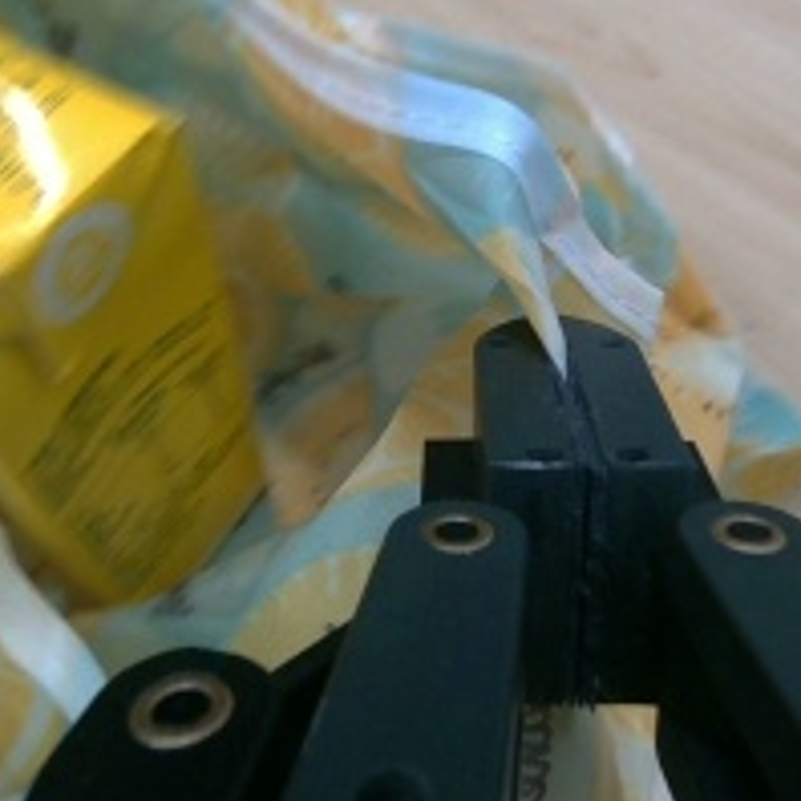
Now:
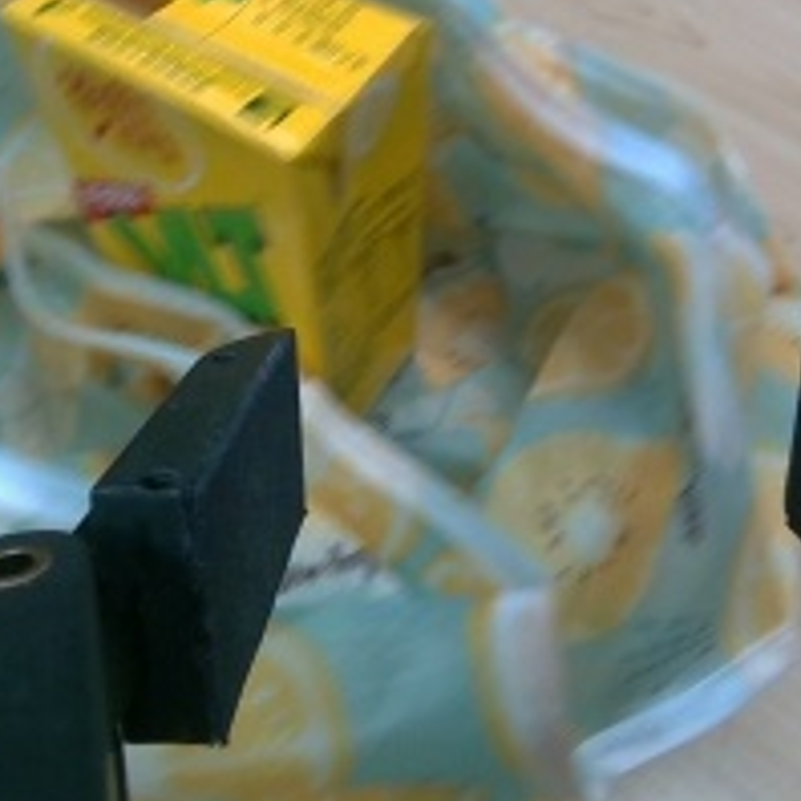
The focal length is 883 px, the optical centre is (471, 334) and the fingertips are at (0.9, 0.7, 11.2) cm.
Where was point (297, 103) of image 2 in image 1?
out of view
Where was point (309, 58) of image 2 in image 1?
out of view
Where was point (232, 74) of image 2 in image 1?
out of view
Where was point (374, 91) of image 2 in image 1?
[72, 231]
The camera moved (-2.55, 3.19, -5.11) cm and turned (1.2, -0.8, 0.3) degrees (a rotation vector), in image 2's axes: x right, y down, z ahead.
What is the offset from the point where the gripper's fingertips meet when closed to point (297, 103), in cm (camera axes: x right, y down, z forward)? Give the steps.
In image 1: out of view, so can't triangulate
Depth ≈ 14.1 cm
Right of the camera = (x - centre x) · depth / focal length = (297 - 471) · 14.1 / 883 = -2.8 cm
Down from the camera = (y - centre y) · depth / focal length = (103 - 334) · 14.1 / 883 = -3.7 cm
From the fingertips = (right, down, depth) - fingertips = (-2.8, -3.7, 14.1) - (0.9, 0.7, 11.2) = (-3.7, -4.4, 2.9) cm
Between the fingers? no
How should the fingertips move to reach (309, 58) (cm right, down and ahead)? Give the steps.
In image 1: out of view, so can't triangulate
Depth ≈ 14.5 cm
Right of the camera = (x - centre x) · depth / focal length = (309 - 471) · 14.5 / 883 = -2.7 cm
Down from the camera = (y - centre y) · depth / focal length = (58 - 334) · 14.5 / 883 = -4.5 cm
From the fingertips = (right, down, depth) - fingertips = (-2.7, -4.5, 14.5) - (0.9, 0.7, 11.2) = (-3.6, -5.2, 3.3) cm
Between the fingers? no
